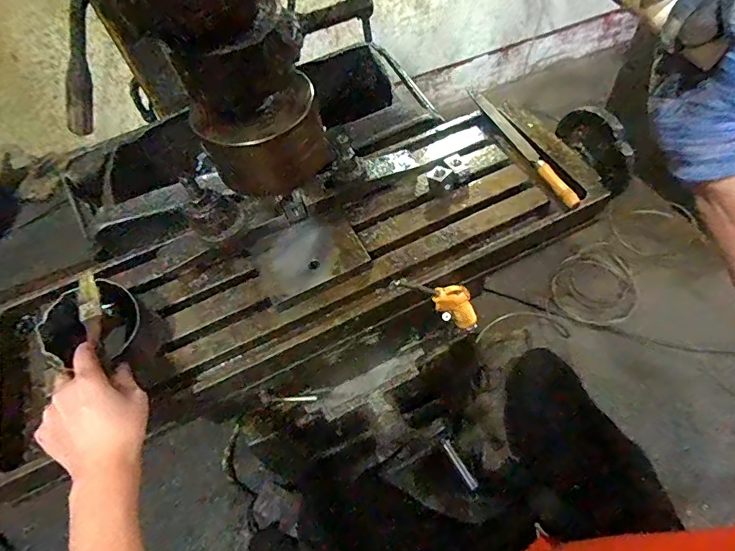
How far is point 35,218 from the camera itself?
51.71 inches

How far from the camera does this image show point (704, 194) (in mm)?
298

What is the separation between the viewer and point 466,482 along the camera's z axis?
62.2 centimetres

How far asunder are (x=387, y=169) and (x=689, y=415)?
1.272 metres

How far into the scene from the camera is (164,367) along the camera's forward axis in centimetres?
51.6

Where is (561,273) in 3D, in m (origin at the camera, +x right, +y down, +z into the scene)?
(0.668, -0.010, 1.474)

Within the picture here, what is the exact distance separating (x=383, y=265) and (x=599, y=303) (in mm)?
1164

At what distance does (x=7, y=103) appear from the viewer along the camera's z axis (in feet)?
4.603

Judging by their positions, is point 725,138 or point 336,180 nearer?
point 725,138

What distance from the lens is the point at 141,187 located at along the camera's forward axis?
71.5 cm

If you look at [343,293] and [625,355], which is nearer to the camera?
[343,293]

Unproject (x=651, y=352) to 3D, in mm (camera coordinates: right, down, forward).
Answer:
(899, 243, 1348)

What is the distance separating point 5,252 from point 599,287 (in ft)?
5.889

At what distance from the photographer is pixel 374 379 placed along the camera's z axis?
25.62 inches

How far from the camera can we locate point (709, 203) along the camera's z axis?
30.0 cm

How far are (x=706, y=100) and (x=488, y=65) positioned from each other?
1.994 meters

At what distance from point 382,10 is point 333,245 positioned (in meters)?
1.438

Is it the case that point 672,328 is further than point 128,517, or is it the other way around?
point 672,328

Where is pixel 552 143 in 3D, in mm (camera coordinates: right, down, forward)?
(278, -198, 644)

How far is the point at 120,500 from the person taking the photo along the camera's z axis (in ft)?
1.141

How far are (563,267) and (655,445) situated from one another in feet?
1.972

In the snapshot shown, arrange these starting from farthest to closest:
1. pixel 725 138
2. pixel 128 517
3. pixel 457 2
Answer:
pixel 457 2
pixel 128 517
pixel 725 138

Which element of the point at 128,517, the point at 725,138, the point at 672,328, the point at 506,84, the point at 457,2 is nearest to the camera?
the point at 725,138
